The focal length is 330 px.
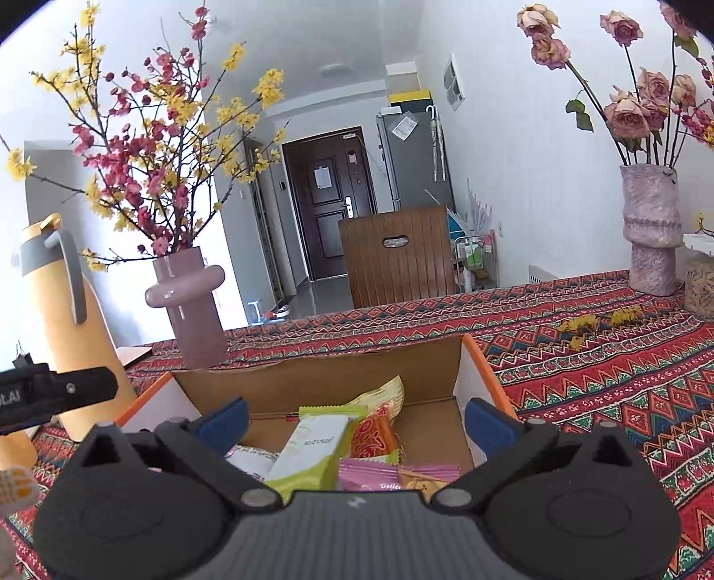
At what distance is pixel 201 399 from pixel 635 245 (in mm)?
756

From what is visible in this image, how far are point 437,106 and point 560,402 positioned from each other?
3015 mm

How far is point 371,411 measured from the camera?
303 millimetres

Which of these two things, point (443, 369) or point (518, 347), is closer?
point (443, 369)

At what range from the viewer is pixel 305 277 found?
4.738 metres

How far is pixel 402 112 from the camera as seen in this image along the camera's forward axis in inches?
102.81

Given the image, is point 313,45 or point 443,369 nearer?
point 443,369

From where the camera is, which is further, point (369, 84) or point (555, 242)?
point (369, 84)

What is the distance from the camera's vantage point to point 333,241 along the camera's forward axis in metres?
4.763

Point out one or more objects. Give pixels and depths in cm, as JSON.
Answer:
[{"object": "orange-edged cardboard box", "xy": [312, 370], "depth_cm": 32.2}, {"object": "green-and-white packet", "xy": [312, 450], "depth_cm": 21.1}, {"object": "red-orange packet", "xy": [372, 435], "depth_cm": 26.0}]

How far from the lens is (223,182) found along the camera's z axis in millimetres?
2731

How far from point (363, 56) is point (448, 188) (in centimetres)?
183.4

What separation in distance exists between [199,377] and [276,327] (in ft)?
1.087

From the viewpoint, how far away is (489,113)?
4.621 ft

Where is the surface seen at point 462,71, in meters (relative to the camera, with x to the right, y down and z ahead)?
(0.645, -1.551, 1.545)

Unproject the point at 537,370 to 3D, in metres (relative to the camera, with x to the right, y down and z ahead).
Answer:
(0.202, 0.054, 0.332)

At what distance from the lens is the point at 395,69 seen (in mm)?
2958

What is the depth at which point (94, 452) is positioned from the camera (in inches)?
2.40
